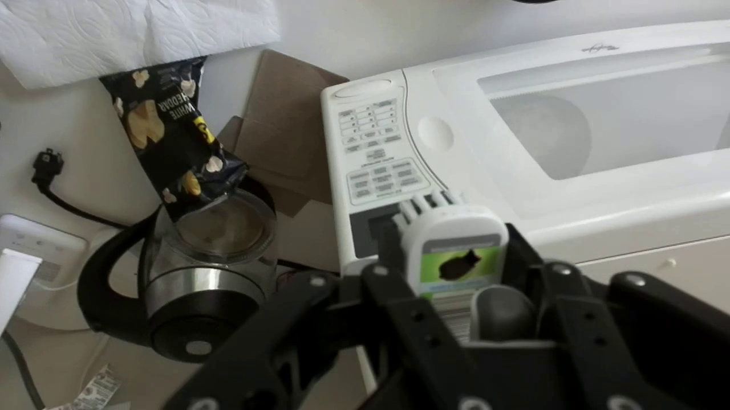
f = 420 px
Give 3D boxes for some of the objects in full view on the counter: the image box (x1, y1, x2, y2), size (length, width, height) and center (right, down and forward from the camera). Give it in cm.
1. black power plug: [31, 148, 64, 187], [4.8, 2.6, 2.2], [-38.3, -4.7, 51.3] cm

